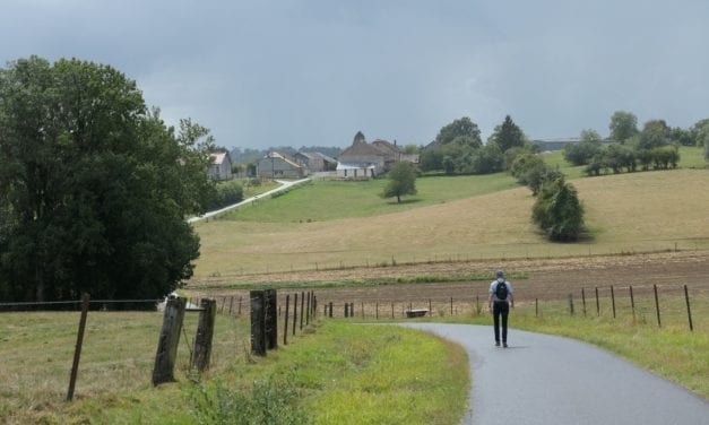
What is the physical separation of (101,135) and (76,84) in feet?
10.2

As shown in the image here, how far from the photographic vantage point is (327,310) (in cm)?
5475

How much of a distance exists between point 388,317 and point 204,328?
122 feet

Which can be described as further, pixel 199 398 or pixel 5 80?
pixel 5 80

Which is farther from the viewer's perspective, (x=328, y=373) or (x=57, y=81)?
(x=57, y=81)

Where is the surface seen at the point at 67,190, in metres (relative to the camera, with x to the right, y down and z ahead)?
(-15.54, -1.19, 46.41)

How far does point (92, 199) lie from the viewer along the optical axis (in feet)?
153

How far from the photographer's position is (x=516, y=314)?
42656 millimetres

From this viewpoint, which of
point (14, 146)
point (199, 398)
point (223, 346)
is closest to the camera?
point (199, 398)

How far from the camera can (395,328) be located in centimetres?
3269

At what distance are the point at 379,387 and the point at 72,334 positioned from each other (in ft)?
52.2

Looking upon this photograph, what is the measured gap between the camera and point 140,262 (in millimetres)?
46406

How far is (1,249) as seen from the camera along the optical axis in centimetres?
4766

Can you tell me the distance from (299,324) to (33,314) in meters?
12.2

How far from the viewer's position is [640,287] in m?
56.1

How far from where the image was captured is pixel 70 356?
20.1 m

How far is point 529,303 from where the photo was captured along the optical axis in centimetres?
5266

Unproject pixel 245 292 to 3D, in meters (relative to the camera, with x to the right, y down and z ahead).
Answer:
(-8.70, 6.39, 68.75)

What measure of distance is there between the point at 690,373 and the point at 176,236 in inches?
1591

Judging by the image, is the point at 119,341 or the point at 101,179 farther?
the point at 101,179

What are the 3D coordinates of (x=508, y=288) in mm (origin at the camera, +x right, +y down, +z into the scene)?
(4224, 2096, 23562)

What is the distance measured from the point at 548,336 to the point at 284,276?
53983 millimetres

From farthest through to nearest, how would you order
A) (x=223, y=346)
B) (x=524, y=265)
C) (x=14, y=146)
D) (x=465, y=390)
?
1. (x=524, y=265)
2. (x=14, y=146)
3. (x=223, y=346)
4. (x=465, y=390)
